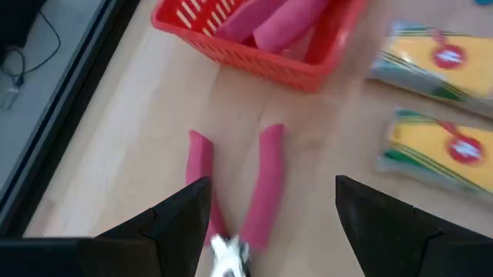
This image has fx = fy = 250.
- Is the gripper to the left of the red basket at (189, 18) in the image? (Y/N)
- N
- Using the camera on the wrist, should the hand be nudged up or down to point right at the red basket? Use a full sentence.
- Going by the hand-eye camera, the hand must shift toward the red basket up.
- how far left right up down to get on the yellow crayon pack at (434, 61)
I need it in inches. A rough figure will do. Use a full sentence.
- Aligning the claw with the yellow crayon pack at (434, 61) in the gripper's own frame takes 3 inches right and 2 inches up.
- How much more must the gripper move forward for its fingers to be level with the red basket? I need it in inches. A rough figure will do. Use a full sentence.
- Depth-wise, along the approach, the red basket lies in front of the fingers by 3 inches.
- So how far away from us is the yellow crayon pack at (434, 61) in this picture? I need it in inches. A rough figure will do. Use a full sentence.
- From the lens, the yellow crayon pack at (434, 61) is about 5 inches away.
